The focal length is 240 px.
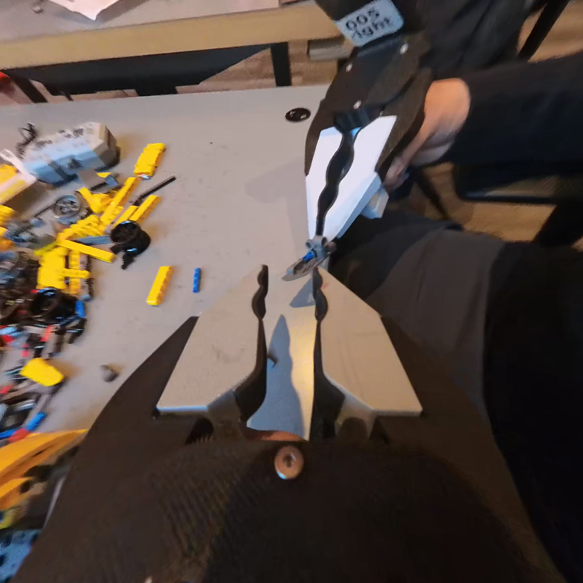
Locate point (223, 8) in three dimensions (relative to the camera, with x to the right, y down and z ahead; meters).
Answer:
(-0.089, -0.371, 0.320)

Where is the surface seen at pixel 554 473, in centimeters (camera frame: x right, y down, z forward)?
(17.4, 12.1, 16.2)

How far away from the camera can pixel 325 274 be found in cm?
12.1

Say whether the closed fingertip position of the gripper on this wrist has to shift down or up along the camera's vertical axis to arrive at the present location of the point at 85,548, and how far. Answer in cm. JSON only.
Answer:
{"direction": "down", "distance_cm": 5.6}

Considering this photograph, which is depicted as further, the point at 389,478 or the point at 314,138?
the point at 314,138

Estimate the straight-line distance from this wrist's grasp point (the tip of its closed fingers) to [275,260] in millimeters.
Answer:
77

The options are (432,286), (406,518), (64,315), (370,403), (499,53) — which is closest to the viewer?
(406,518)

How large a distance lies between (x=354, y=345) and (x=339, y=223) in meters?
0.12

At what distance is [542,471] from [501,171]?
0.29 m

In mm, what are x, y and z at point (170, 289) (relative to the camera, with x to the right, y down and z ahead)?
(-113, -2, 228)

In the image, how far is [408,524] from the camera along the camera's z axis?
0.137 feet

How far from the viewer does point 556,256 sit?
26.8 centimetres

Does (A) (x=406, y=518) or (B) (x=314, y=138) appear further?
(B) (x=314, y=138)

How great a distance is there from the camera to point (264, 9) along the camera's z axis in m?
0.30

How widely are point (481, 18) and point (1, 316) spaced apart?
3.053 feet

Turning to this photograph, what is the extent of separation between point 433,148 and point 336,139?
0.10 metres

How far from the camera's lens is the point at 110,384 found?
0.19 m

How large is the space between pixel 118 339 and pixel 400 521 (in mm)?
239

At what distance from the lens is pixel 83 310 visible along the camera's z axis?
0.737ft

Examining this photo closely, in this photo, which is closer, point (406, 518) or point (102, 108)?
point (406, 518)

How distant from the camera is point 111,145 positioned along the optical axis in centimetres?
32.4

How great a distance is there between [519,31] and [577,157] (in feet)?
1.83

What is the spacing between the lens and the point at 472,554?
39 millimetres

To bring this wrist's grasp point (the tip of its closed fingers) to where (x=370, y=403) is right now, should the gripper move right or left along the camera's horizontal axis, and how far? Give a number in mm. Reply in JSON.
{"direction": "right", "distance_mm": 21}

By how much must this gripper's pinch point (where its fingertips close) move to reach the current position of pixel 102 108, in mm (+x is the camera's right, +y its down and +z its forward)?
(-319, -295, 261)

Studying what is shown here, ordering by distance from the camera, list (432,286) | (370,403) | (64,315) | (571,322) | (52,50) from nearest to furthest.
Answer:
(370,403)
(571,322)
(64,315)
(432,286)
(52,50)

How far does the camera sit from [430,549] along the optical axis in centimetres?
4.0
